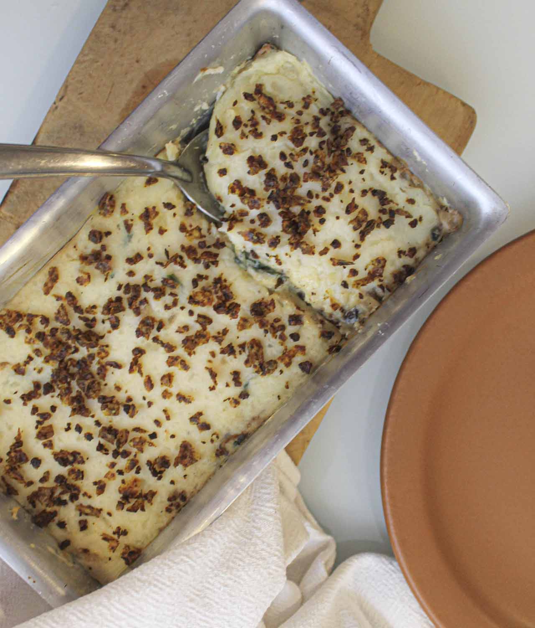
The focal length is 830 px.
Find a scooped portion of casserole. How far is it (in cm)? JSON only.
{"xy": [316, 191], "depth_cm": 42.4}
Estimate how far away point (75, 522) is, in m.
0.425
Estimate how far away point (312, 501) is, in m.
0.504
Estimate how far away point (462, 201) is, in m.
0.409
